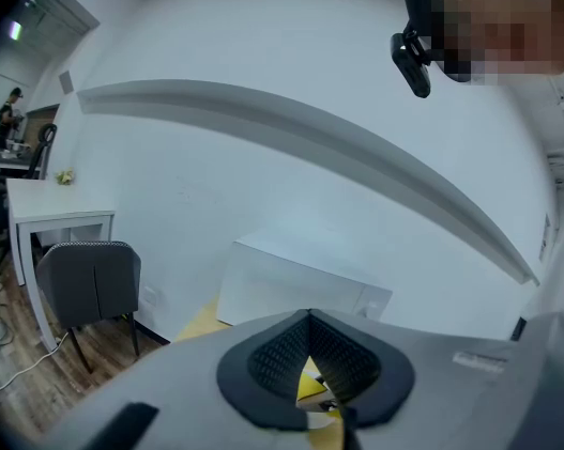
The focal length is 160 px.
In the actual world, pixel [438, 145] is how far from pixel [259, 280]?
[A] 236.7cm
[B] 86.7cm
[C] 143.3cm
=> [B]
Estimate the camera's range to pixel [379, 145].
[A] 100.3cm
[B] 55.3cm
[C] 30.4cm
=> [B]
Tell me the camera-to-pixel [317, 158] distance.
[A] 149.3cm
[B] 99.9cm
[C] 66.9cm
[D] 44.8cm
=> [C]
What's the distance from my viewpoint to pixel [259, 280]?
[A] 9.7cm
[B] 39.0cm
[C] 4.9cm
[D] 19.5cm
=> [B]
